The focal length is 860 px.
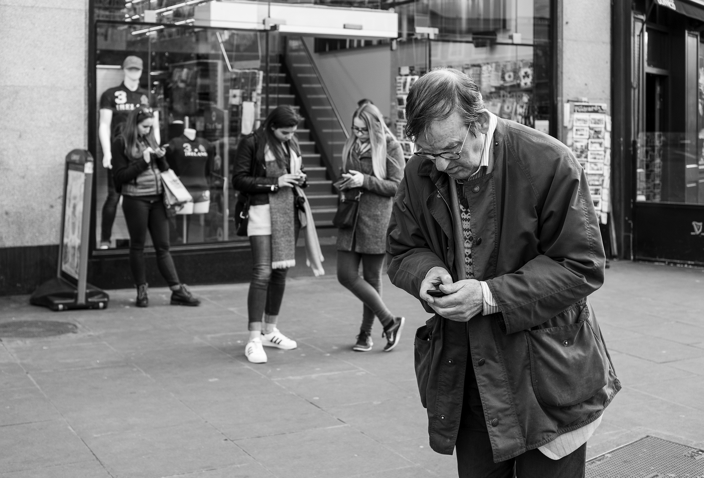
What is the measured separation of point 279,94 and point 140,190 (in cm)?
656

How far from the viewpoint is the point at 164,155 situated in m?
8.07

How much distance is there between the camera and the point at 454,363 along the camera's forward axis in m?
2.53

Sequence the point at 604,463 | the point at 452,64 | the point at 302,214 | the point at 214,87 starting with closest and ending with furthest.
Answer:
the point at 604,463
the point at 302,214
the point at 214,87
the point at 452,64

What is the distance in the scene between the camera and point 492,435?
95.4 inches

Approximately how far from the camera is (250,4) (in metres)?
9.83

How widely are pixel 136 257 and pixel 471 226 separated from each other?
6.23 m

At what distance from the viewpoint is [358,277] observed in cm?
643

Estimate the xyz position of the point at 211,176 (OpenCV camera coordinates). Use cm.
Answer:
(-159, -70, 974)

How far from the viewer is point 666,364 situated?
6.19 m

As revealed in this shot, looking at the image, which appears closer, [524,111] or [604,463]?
[604,463]

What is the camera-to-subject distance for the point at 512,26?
11.7 meters

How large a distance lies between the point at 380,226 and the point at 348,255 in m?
0.32

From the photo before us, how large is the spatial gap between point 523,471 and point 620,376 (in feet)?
11.8

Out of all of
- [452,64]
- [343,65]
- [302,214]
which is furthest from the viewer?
[343,65]

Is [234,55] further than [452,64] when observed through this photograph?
No

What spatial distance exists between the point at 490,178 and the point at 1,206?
22.8 ft

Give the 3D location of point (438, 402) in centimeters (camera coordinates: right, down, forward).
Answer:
(26, 48, 255)

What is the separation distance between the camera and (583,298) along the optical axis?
8.05ft

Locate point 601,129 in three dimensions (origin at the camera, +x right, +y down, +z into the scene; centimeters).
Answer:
(325, -142, 1121)

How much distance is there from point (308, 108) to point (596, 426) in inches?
478

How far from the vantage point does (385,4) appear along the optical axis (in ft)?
36.3

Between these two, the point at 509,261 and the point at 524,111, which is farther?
the point at 524,111
